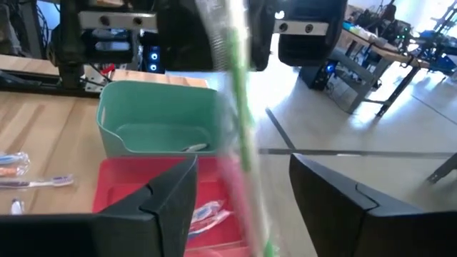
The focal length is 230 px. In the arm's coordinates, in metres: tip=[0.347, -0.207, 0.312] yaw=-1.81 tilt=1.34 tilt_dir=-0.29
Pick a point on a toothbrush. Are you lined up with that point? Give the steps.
Toothbrush: pixel (59, 181)
Spot straight below the gripper: below the image
Gap right in the image ~ -0.246 m
Gap up in the image ~ 0.206 m
Image right, in the arm's axes = (cos(yaw), sin(yaw)) = (cos(-1.81), sin(-1.81)) = (-0.237, -0.972)
Image up, in the arm's axes = (-sin(yaw), cos(yaw)) = (0.972, -0.237)
Move = gap right * image right + gap up * image up = -0.246 * (-0.237, -0.972) + 0.206 * (0.972, -0.237) = (0.259, 0.190) m
Goal = tip + move = (0.347, -0.207) + (0.259, 0.190) = (0.606, -0.017) m
Length of the move = sqrt(0.259**2 + 0.190**2) = 0.321 m
Lined up (within 0.02 m)? 0.321 >= 0.02, so no
